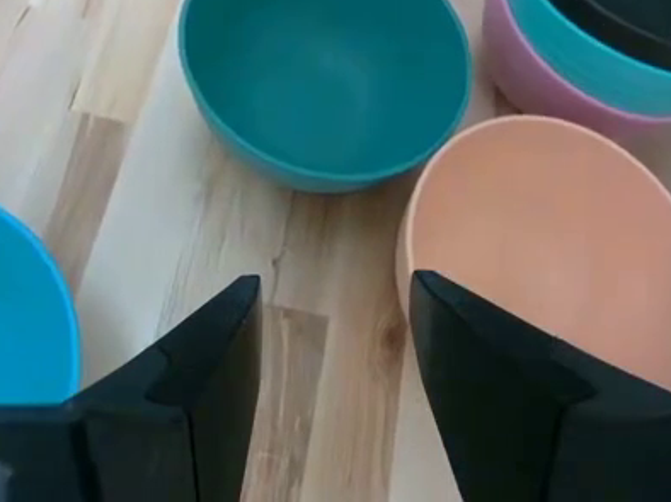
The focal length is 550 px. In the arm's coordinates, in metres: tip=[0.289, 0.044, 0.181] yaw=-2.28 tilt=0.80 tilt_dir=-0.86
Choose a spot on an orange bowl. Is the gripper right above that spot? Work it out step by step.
Orange bowl: pixel (544, 220)
Going straight down, the gripper lands at: (246, 394)
Offset right in the image ≈ 0.164 m
Offset up in the image ≈ 0.093 m
Image right, in the arm's axes = (cos(yaw), sin(yaw)) = (cos(-2.28), sin(-2.28)) = (-0.651, -0.759)
Image up, in the arm's axes = (-sin(yaw), cos(yaw)) = (0.759, -0.651)
Move = offset right × image right + offset up × image up = 0.164 × (-0.651, -0.759) + 0.093 × (0.759, -0.651) = (-0.036, -0.185) m
Goal = tip + move = (0.289, 0.044) + (-0.036, -0.185) = (0.253, -0.141) m
Length of the move = √((-0.036)² + (-0.185)²) = 0.188 m
Lined up (within 0.02 m)? 0.188 ≥ 0.02, so no
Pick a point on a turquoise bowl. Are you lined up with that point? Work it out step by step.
Turquoise bowl: pixel (324, 50)
Going straight down, the gripper lands at: (246, 394)
Offset right in the image ≈ 0.041 m
Offset up in the image ≈ 0.203 m
Image right, in the arm's axes = (cos(yaw), sin(yaw)) = (cos(-2.28), sin(-2.28)) = (-0.651, -0.759)
Image up, in the arm's axes = (-sin(yaw), cos(yaw)) = (0.759, -0.651)
Move = offset right × image right + offset up × image up = 0.041 × (-0.651, -0.759) + 0.203 × (0.759, -0.651) = (0.127, -0.163) m
Goal = tip + move = (0.289, 0.044) + (0.127, -0.163) = (0.416, -0.119) m
Length of the move = √(0.127² + (-0.163)²) = 0.207 m
Lined up (within 0.02 m)? 0.207 ≥ 0.02, so no
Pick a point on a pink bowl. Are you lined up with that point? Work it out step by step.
Pink bowl: pixel (537, 91)
Going straight down, the gripper lands at: (246, 394)
Offset right in the image ≈ 0.156 m
Offset up in the image ≈ 0.160 m
Image right, in the arm's axes = (cos(yaw), sin(yaw)) = (cos(-2.28), sin(-2.28)) = (-0.651, -0.759)
Image up, in the arm's axes = (-sin(yaw), cos(yaw)) = (0.759, -0.651)
Move = offset right × image right + offset up × image up = 0.156 × (-0.651, -0.759) + 0.160 × (0.759, -0.651) = (0.020, -0.223) m
Goal = tip + move = (0.289, 0.044) + (0.020, -0.223) = (0.309, -0.179) m
Length of the move = √(0.020² + (-0.223)²) = 0.224 m
Lined up (within 0.02 m)? 0.224 ≥ 0.02, so no
